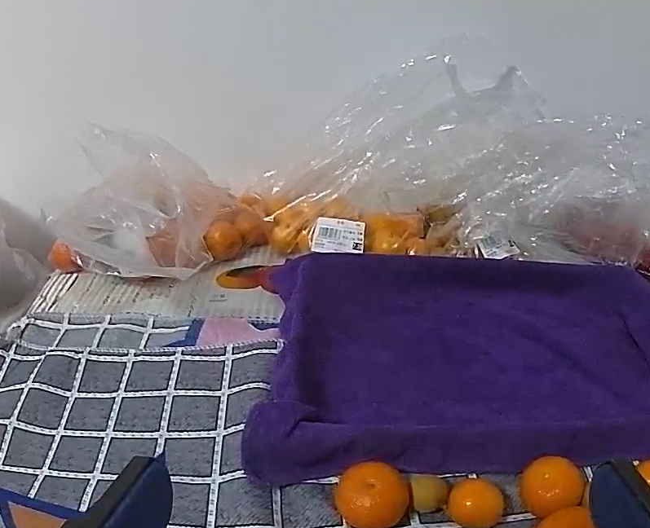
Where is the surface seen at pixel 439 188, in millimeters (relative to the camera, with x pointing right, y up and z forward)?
(117, 80, 509)

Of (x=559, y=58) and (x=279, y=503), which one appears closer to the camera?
(x=279, y=503)

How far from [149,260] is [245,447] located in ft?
0.73

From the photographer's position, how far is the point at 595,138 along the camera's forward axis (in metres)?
0.38

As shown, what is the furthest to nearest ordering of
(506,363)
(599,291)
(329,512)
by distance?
(599,291), (506,363), (329,512)

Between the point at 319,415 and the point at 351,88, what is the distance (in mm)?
373

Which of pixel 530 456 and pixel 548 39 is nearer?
pixel 530 456

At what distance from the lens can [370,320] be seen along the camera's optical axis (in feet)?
1.38

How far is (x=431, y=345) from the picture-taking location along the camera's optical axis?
0.40 metres

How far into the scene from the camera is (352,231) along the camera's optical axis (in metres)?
0.50

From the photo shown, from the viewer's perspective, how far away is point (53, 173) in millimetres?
574

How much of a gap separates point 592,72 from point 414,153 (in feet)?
0.83

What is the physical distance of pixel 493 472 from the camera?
0.937 feet

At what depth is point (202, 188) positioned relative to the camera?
1.480ft

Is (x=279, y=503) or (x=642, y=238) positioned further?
(x=642, y=238)

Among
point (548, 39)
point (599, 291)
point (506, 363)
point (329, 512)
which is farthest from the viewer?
point (548, 39)

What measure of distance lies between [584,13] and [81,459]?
656 mm

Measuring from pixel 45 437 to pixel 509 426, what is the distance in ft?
1.06

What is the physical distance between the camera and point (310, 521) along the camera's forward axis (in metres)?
0.27

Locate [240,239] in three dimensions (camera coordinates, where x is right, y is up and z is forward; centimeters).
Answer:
(-8.9, 2.6, 52.7)

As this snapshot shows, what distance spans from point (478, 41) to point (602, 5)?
166 millimetres

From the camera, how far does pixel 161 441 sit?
0.32 meters

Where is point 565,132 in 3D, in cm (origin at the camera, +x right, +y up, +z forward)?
(21.8, 12.7, 41.5)
